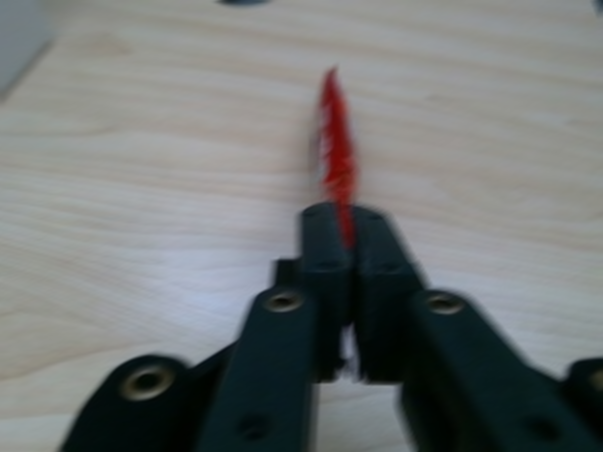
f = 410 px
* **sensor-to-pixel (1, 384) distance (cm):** 13.4
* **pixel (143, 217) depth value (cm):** 17.3
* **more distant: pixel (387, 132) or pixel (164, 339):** pixel (387, 132)
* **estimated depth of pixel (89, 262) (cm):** 16.0
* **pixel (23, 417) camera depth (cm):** 12.9
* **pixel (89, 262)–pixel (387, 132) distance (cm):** 14.9
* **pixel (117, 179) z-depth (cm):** 18.4
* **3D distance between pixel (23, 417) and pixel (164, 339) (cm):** 4.7
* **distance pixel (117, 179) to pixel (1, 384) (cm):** 9.0
